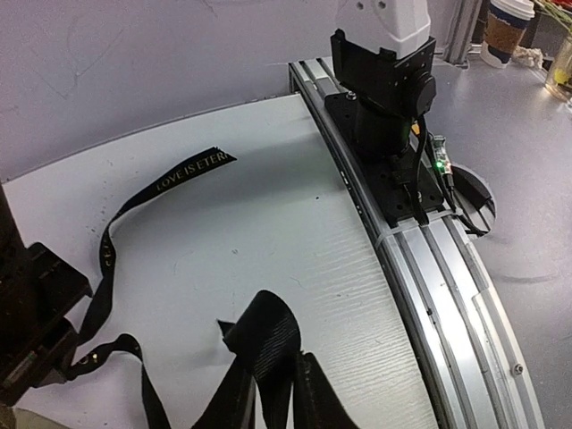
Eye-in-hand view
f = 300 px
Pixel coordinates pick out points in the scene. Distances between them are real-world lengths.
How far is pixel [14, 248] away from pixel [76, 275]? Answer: about 0.053 metres
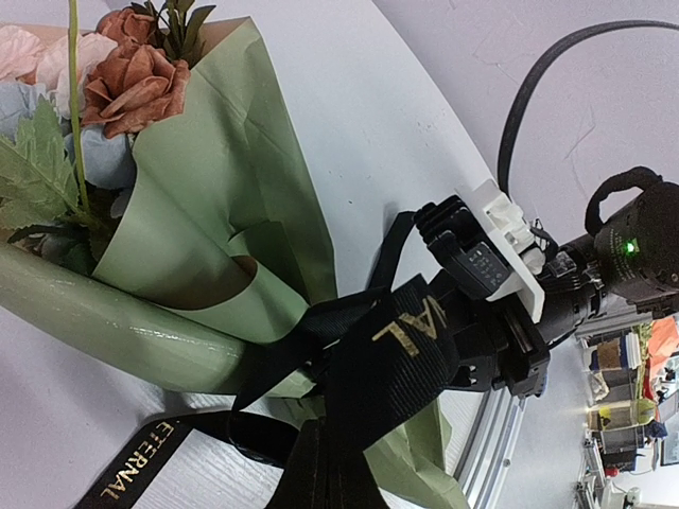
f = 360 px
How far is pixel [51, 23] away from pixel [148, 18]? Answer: about 0.122 metres
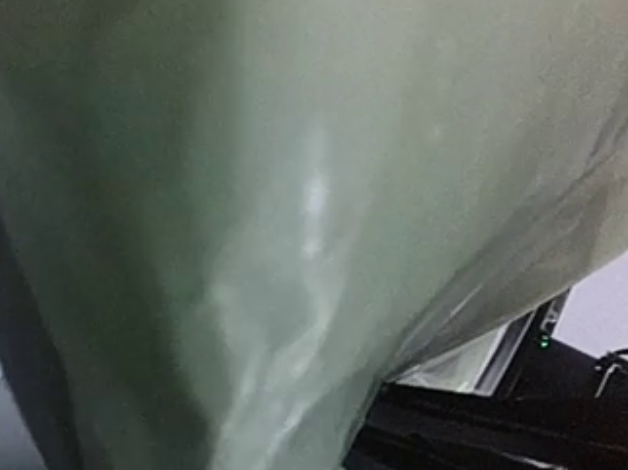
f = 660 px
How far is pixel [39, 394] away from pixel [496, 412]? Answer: about 0.122 metres
